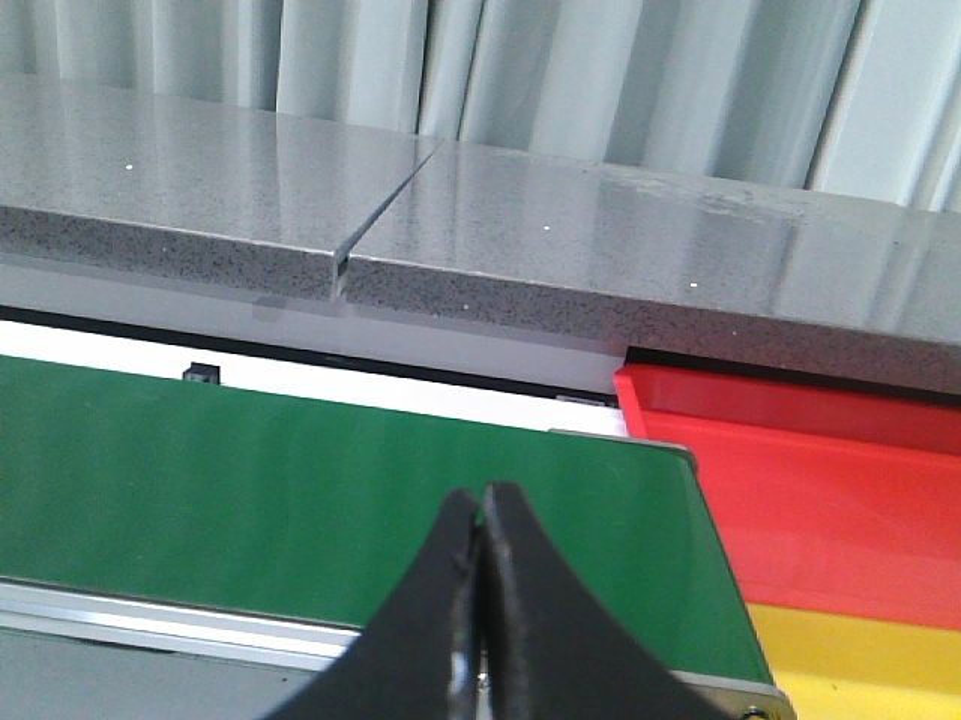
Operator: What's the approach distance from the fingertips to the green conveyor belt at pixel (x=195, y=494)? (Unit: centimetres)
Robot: 16.6 cm forward.
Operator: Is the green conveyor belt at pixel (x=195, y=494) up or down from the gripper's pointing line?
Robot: The gripper should go down.
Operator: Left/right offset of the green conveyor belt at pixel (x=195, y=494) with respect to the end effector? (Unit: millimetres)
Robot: Maybe 120 mm to the left.
